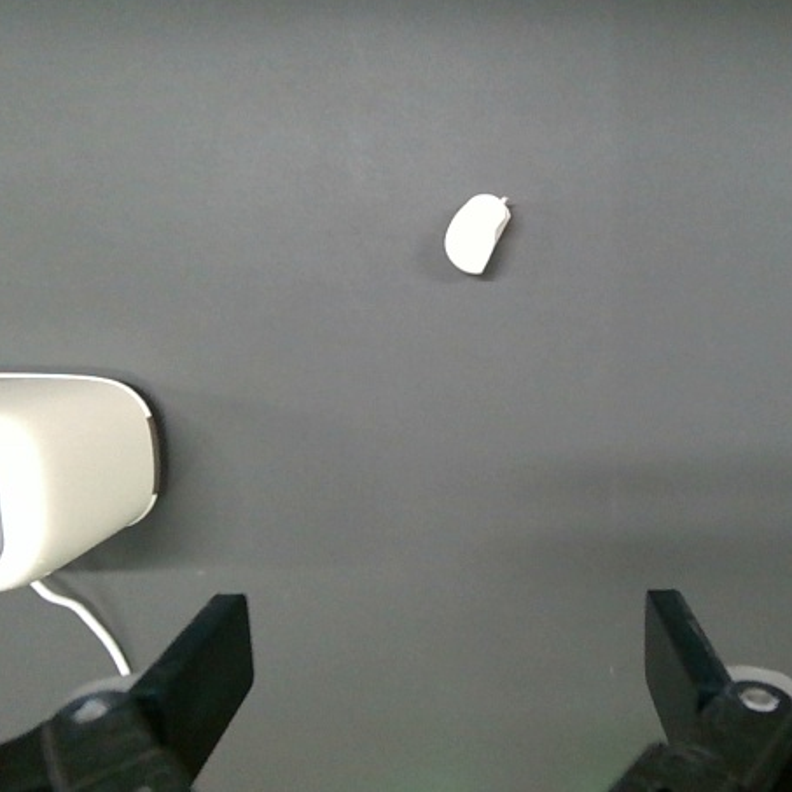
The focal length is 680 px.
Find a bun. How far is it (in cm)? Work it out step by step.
Pixel: (476, 235)
Edges: (456, 268), (493, 195)
Size in the image = √((493 - 456)² + (268 - 195)²) = 82 px
Real size ≈ 6.6 cm
Distance from the camera = focal length × real size / size in the image = 680 × 6.6 / 82 = 54.7 cm
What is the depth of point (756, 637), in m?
0.616
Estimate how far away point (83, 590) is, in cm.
62.6
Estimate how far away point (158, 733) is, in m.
0.111
